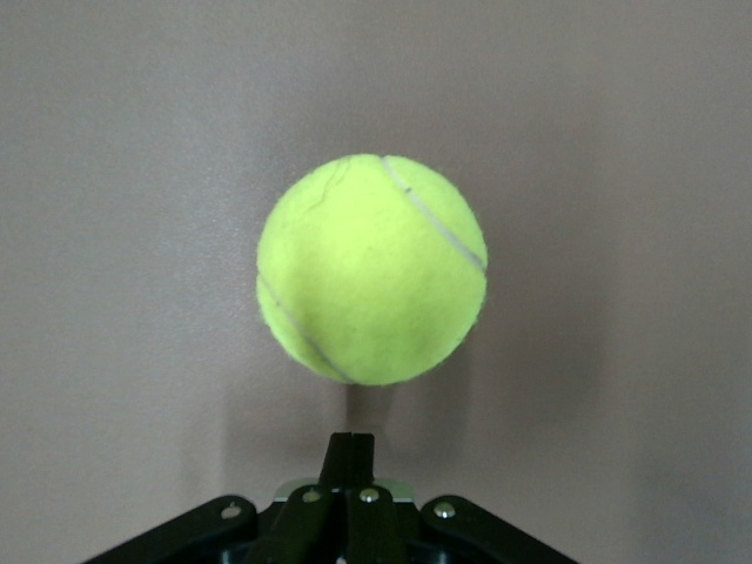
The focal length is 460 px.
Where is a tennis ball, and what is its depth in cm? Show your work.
Location: (374, 255)
Opposite edges: (372, 155), (372, 384)
Size in pixels = 384 - 155 = 229 px
True size ≈ 6.0 cm
Distance from the camera = focal length × true size / size in pixels = 460 × 6.0 / 229 = 12.1 cm
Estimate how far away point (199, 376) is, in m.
0.16
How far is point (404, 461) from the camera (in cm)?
16.8
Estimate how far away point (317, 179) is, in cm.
11.7
